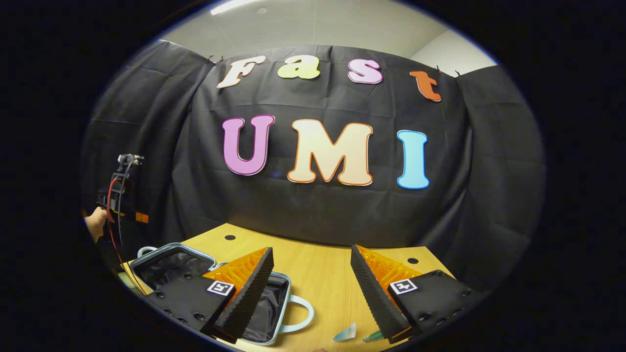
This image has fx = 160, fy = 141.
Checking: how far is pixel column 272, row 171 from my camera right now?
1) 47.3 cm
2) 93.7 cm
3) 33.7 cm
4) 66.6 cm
4) 66.6 cm

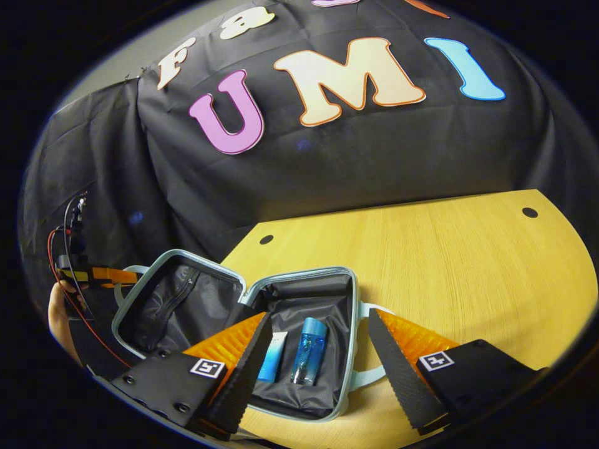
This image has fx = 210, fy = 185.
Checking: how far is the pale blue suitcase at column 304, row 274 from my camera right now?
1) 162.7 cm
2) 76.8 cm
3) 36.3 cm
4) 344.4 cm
3) 36.3 cm

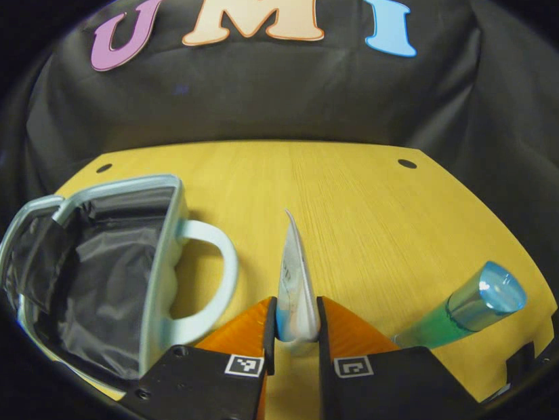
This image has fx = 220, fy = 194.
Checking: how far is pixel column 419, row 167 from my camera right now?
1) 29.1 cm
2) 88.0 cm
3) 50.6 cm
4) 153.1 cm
3) 50.6 cm

